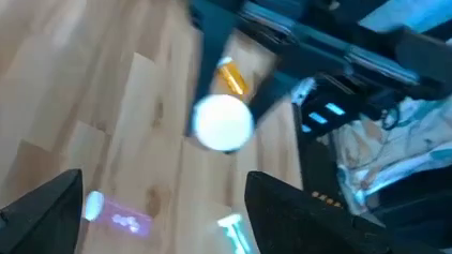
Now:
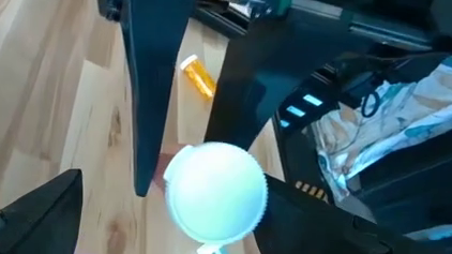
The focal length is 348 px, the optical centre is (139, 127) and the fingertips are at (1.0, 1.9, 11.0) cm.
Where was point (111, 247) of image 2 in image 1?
[150, 207]
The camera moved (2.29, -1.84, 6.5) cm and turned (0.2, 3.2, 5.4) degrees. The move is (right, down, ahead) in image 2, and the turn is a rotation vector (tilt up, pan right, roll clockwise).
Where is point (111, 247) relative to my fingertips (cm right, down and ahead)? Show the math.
In image 1: (150, 207)
Lens distortion: small
Corrected for the turn = (150, 207) rotated by (-0.2, -3.2, -5.4) degrees = (138, 208)
Disparity in y = 208 − 247 = -39 px
Pixels from centre = 208 − 127 = 81 px
Depth = (focal length × move down − pixels from centre × move ahead) / disparity = (348 × (-1.84) − 81 × 6.5) / (-39) = (-640.32 − 526.5) / (-39) = -1166.82 / (-39) = 29.9 cm
Right of the camera = (x − centre x) × depth / focal length = (111 − 139) × 29.9 / 348 = -2.4 cm
Down from the camera = (y − centre y) × depth / focal length = (247 − 127) × 29.9 / 348 = 10.3 cm
From the fingertips = (right, down, depth) − fingertips = (-2.4, 10.3, 29.9) − (1.0, 1.9, 11.0) = (-3.4, 8.4, 18.9) cm
Would the fingertips close on that exact spot? no
